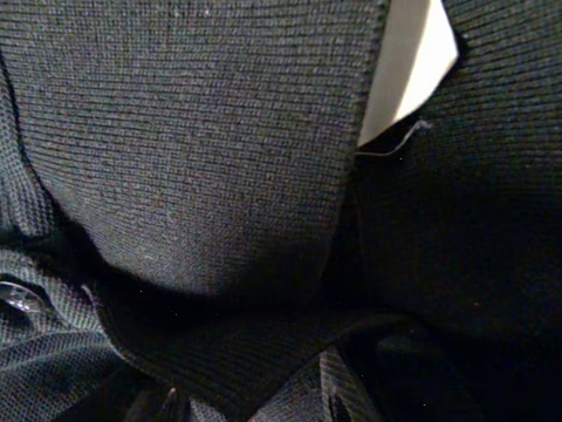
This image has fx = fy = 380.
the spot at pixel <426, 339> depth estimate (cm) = 9.1
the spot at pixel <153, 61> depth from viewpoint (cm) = 7.1
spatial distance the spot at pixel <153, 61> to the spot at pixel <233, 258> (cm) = 4.3
